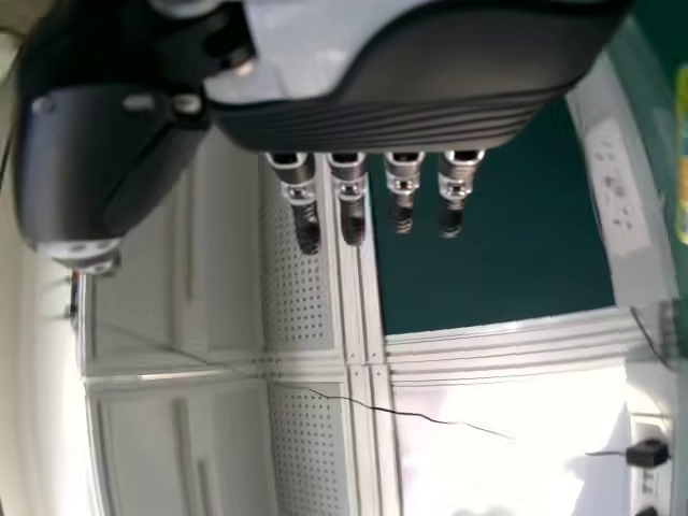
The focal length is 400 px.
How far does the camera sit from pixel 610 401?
0.63 m

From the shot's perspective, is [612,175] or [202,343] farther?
[202,343]

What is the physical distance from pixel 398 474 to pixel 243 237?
2.408 ft

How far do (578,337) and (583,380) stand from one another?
0.262 feet

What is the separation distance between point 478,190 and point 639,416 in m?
0.52

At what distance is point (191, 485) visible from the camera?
2.561 ft

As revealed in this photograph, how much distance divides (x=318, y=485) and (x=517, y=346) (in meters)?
0.61

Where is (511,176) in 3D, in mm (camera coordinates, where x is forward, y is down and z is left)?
(760, -163, -282)

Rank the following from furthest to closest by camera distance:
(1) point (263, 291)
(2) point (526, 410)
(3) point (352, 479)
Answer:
1. (1) point (263, 291)
2. (3) point (352, 479)
3. (2) point (526, 410)

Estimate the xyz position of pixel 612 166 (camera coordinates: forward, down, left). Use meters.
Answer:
(0.601, -0.158, -0.412)

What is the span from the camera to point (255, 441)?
97.7cm

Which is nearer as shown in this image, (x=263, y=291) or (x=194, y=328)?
(x=194, y=328)

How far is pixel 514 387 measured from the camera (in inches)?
28.82

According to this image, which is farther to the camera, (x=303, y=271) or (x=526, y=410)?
(x=303, y=271)

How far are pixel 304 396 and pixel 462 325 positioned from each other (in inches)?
17.89

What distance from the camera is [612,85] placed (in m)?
0.57

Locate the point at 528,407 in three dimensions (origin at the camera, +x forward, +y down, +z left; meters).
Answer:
(0.710, 0.284, -0.306)

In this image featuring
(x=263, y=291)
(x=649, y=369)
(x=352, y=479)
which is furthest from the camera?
(x=263, y=291)

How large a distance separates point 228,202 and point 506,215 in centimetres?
72.7

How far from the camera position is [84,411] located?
613mm

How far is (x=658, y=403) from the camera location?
516 mm

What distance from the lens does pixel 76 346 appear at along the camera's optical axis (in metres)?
0.65

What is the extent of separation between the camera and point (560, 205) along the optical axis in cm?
70.6
